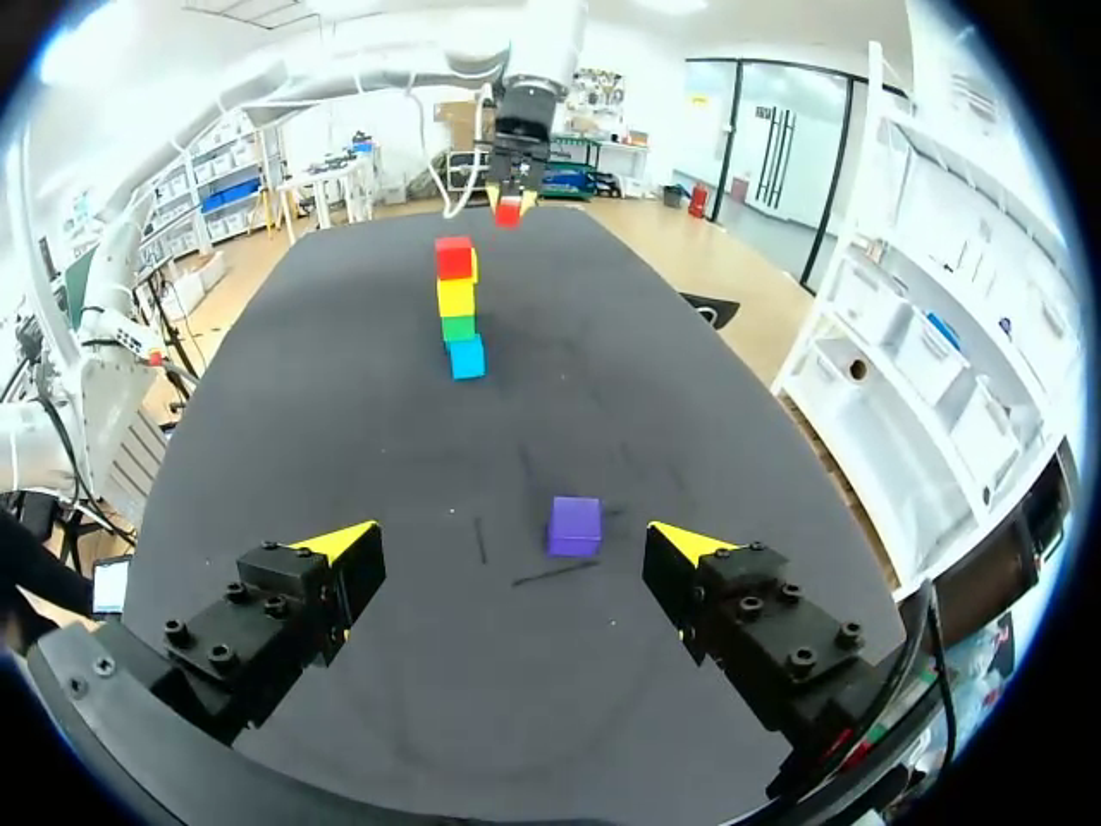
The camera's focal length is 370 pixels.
Input: check: width of the purple cube at (x=577, y=525) < 6 cm? True or false?
Output: true
